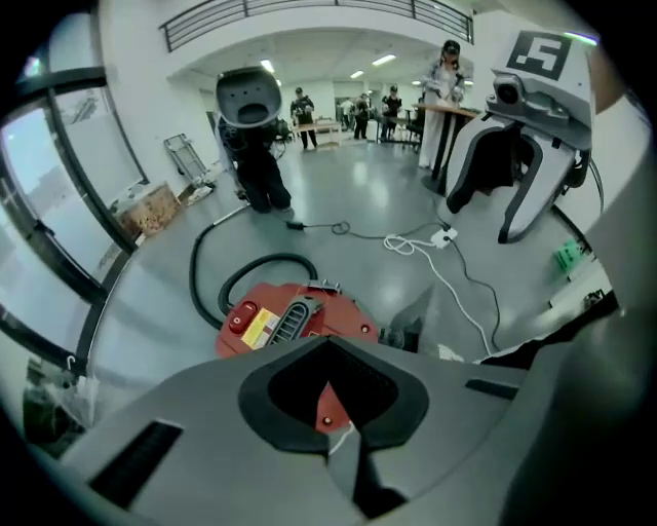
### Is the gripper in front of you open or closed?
The view doesn't make it clear whether the gripper is open or closed.

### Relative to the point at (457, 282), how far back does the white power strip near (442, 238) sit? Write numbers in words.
Seven inches

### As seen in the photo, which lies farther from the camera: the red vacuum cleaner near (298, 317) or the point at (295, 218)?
The point at (295, 218)

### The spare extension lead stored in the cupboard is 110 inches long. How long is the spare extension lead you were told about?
110 inches

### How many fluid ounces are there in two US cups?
16 fluid ounces

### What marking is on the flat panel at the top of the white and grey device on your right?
It has a blocky black-and-white pattern, like a square visual marker.

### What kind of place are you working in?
A large, bright indoor hall

